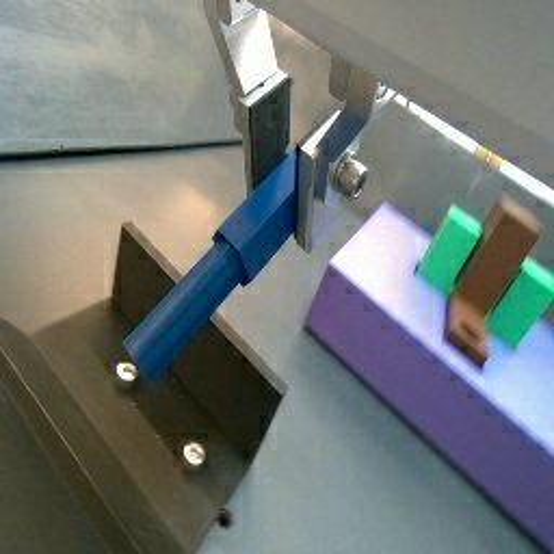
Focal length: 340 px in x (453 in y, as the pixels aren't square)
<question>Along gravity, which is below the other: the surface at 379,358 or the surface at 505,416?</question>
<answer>the surface at 379,358</answer>
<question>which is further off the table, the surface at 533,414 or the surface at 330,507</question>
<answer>the surface at 533,414</answer>
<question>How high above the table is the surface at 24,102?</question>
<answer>29 millimetres</answer>
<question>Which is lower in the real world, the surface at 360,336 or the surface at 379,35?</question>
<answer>the surface at 360,336</answer>
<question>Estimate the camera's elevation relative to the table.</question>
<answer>162 millimetres</answer>
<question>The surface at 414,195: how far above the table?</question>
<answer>67 millimetres</answer>
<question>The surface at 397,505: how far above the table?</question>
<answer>0 millimetres</answer>
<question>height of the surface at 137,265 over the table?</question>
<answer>38 millimetres</answer>
